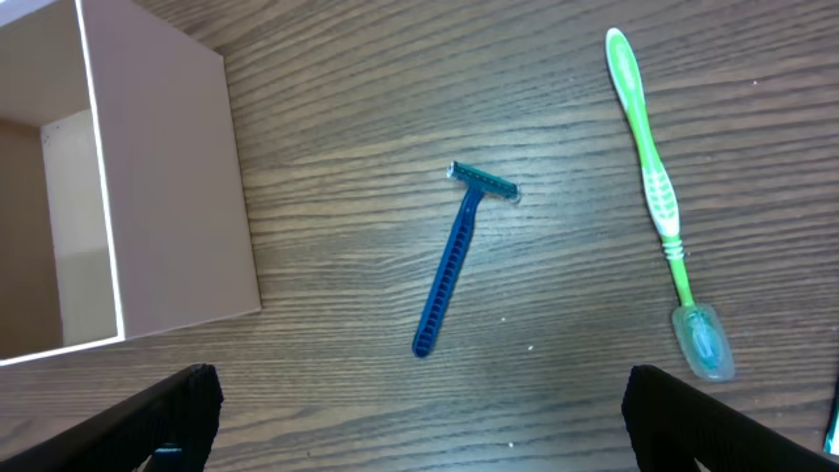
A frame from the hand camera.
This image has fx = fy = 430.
Sliding the blue razor at (458,256) away from the green toothbrush at (656,197)? Push it right or left, as the camera sees it?
Answer:
Left.
To put the blue razor at (458,256) on the opposite side of the green toothbrush at (656,197) in the camera's view, should it be moved left or right?
Answer:
Right.
